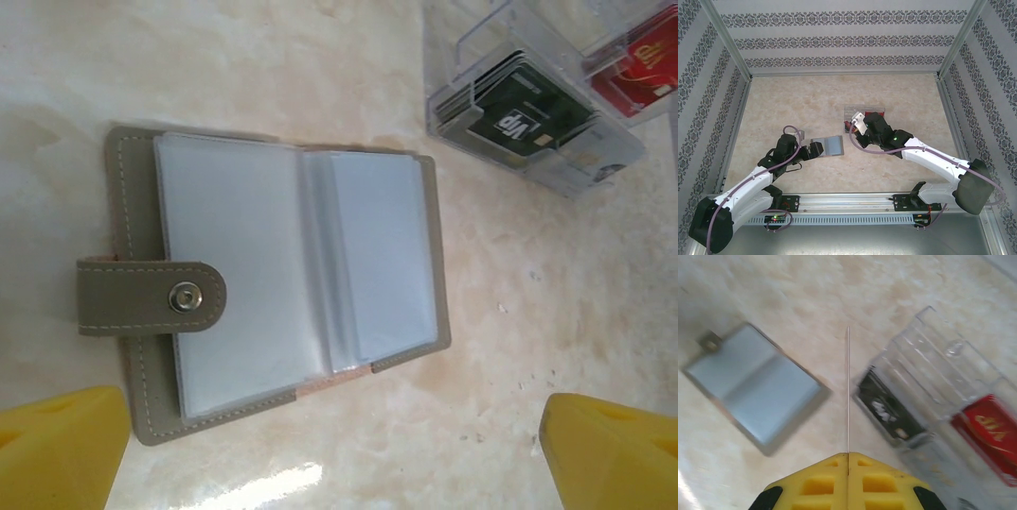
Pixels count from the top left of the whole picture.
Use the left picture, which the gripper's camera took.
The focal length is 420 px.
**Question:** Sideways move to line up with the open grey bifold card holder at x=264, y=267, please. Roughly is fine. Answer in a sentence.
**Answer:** The TCP must translate sideways to align with the open grey bifold card holder at x=264, y=267, by 1 inch to the left.

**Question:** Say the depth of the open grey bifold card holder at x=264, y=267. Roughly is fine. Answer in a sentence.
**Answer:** The distance from the camera to the open grey bifold card holder at x=264, y=267 is 6 inches.

